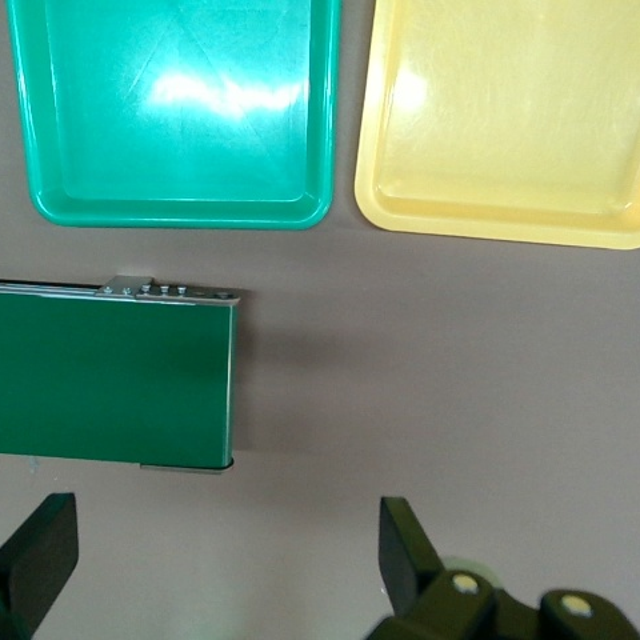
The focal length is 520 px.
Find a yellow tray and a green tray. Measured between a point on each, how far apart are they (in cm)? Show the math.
Yellow tray: at (523, 120), depth: about 41.9 cm
Green tray: at (179, 112), depth: about 42.8 cm
Difference across the image: about 28.3 cm
Depth difference = 42.8 - 41.9 = 0.9 cm
Straight-line distance = sqrt(difference across the image^2 + depth difference^2) = sqrt(28.3^2 + 0.9^2) = 28.3 cm
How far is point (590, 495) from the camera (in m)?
0.530
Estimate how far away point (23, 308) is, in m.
0.413
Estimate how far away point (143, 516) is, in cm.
56.0
